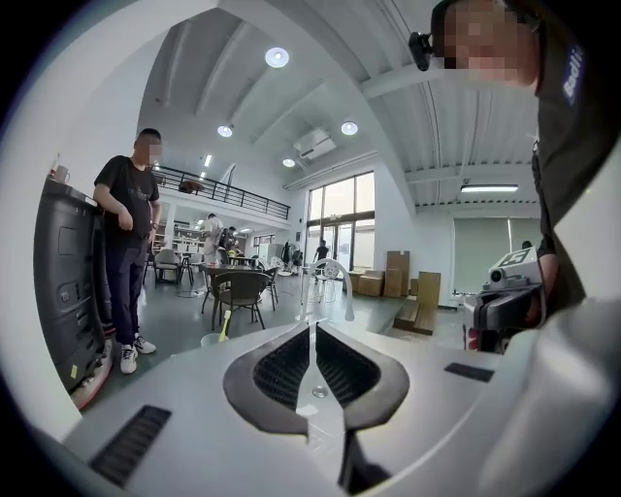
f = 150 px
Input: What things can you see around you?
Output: I can see several people, tables and chairs, cardboard boxes, a large black case, ceiling lights and a tall window.
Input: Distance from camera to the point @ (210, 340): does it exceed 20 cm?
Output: Yes
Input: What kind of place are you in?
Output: A large, high-ceilinged indoor workspace with a balcony
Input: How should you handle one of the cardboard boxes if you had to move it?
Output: Grip it gently but firmly and keep it level, so that the cardboard isn't crushed and the box doesn't tip.
